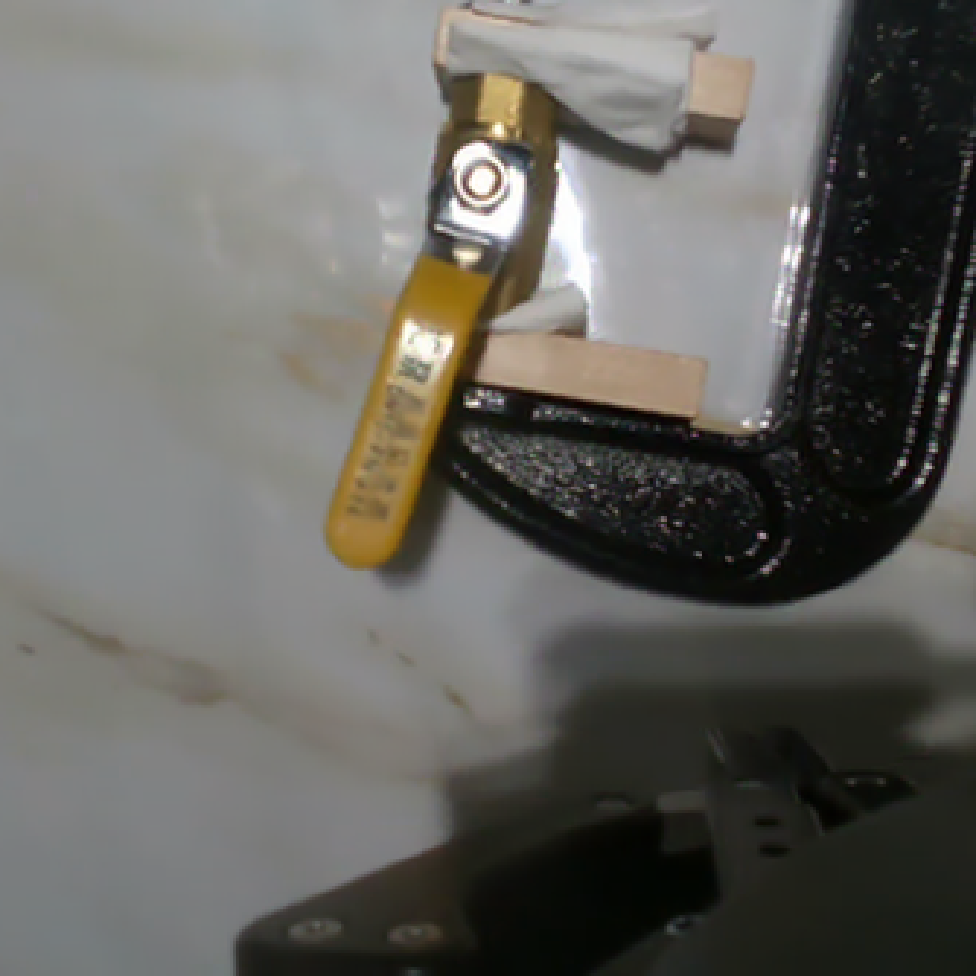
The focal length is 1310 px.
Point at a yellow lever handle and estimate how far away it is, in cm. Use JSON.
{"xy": [409, 415], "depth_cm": 27.6}
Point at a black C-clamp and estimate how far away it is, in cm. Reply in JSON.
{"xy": [910, 278], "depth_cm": 32.5}
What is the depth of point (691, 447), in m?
0.33
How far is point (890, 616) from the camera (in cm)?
34.0
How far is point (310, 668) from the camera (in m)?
0.34
